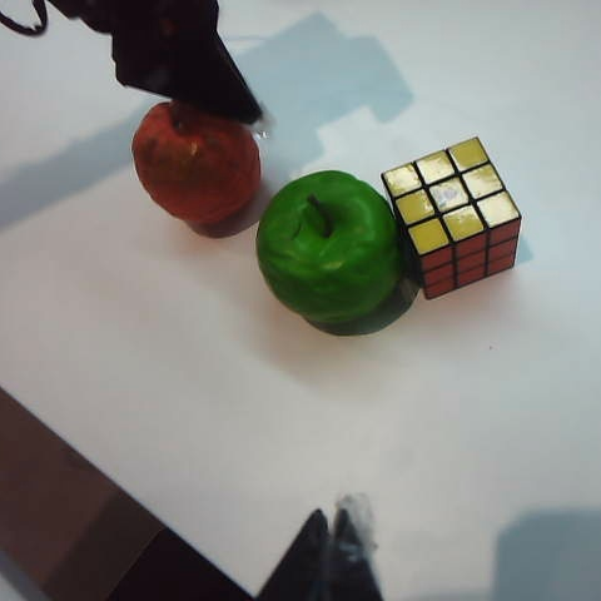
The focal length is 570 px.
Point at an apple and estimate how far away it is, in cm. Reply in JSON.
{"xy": [327, 234], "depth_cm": 29.5}
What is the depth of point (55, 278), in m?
0.38
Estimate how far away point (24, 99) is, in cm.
44.4
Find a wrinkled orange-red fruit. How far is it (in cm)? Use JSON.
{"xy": [197, 159], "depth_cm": 31.4}
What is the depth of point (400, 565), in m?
0.29
